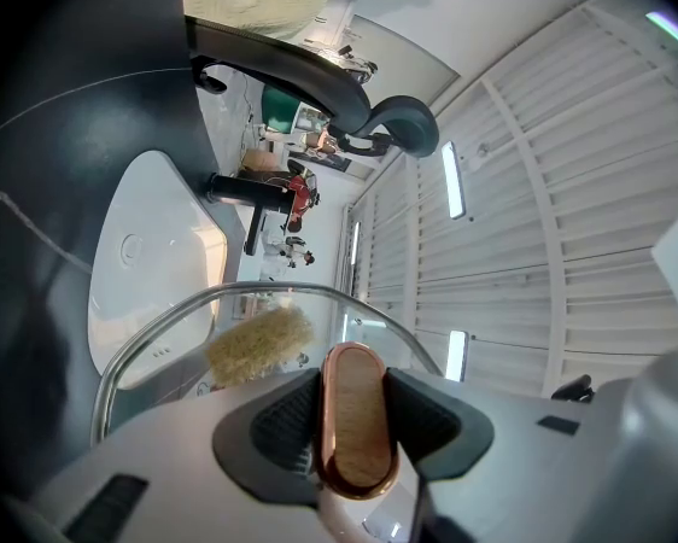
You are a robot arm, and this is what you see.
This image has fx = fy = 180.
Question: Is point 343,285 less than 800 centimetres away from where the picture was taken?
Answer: Yes.

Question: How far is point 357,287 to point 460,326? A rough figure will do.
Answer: 273 centimetres.

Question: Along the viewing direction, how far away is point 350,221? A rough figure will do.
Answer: 519 centimetres.

